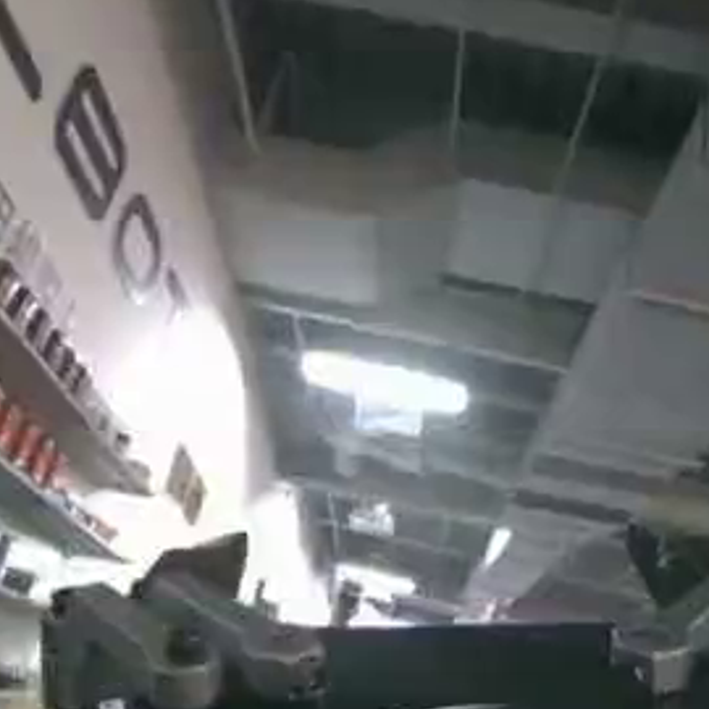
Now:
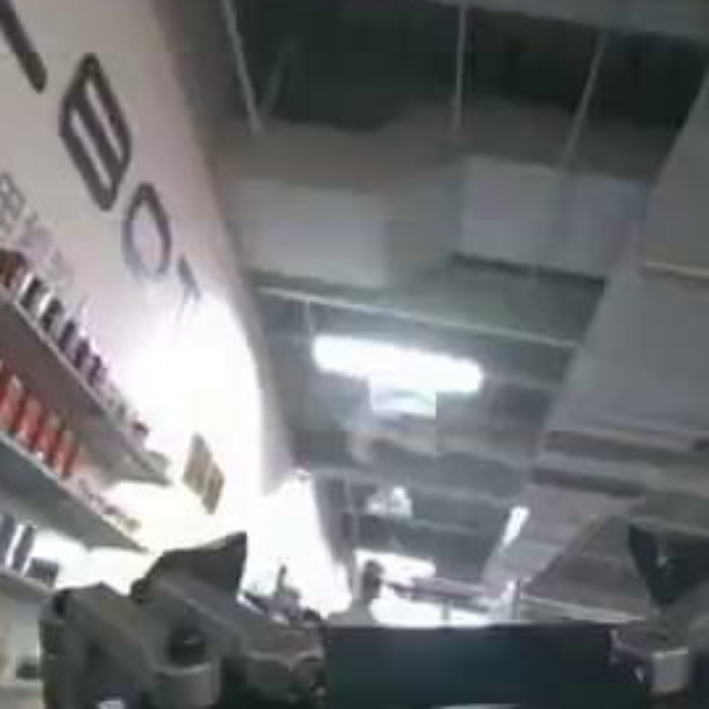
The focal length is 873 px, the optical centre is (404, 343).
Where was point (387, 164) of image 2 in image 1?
[381, 184]
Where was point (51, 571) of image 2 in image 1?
[26, 579]
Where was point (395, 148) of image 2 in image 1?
[389, 168]
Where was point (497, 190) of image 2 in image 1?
[490, 214]
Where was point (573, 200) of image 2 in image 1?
[565, 228]
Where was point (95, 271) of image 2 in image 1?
[84, 281]
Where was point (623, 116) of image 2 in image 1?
[618, 147]
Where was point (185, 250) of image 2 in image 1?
[175, 262]
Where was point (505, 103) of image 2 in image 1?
[500, 129]
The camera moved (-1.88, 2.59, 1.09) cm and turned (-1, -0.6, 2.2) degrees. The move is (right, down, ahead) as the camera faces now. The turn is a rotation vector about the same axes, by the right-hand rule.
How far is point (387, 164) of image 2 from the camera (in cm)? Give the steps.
In image 1: (381, 184)
Lens distortion: small
Without the rotation = (381, 184) rotated by (1, 0.6, -2.2) degrees = (384, 169)
Parallax in y = 169 - 164 = 5 px, too small to triangulate
Depth by eye ~ 478.4 cm
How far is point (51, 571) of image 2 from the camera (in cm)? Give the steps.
In image 1: (26, 579)
Lens distortion: small
Without the rotation = (26, 579) rotated by (1, 0.6, -2.2) degrees = (47, 576)
Parallax in y = 576 - 571 = 5 px, too small to triangulate
Depth by eye ~ 373.3 cm
